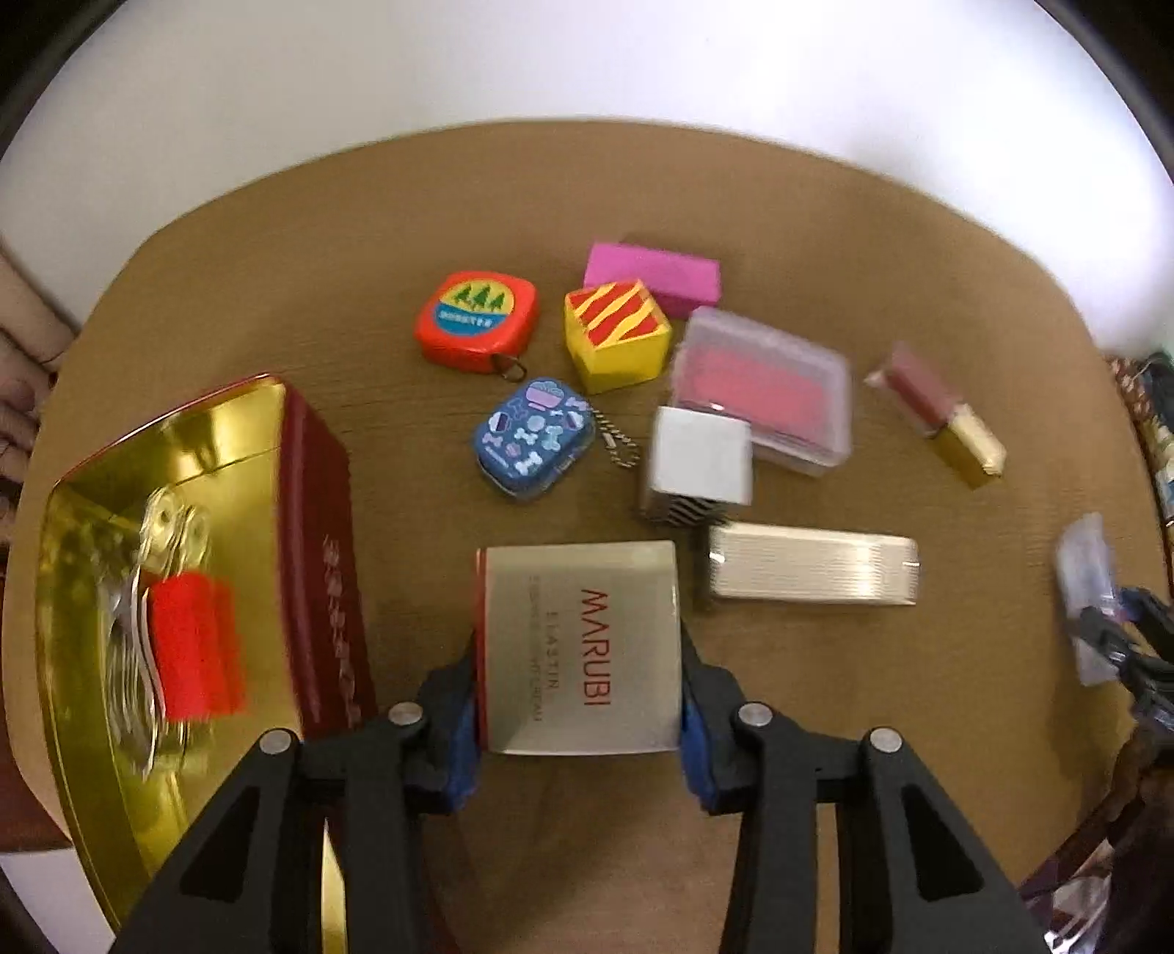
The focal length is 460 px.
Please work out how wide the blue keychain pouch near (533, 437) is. 4.3 cm
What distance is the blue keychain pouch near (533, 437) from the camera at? 15.3 cm
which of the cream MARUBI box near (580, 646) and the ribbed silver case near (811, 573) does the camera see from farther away The ribbed silver case
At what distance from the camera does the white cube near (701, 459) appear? 14.2 cm
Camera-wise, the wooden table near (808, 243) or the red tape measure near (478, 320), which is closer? The red tape measure
